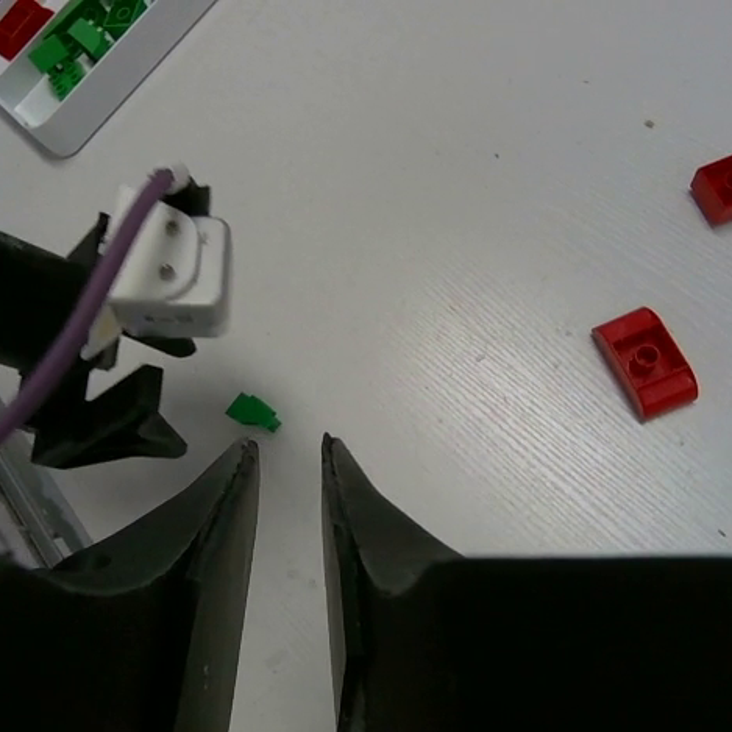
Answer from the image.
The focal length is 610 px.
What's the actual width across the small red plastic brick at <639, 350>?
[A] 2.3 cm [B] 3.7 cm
B
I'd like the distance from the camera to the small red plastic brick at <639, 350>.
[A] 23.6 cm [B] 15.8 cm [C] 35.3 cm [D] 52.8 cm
C
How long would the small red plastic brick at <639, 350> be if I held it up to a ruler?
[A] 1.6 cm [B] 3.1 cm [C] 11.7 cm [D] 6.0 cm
D
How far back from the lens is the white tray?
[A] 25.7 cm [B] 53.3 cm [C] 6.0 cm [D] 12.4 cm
B
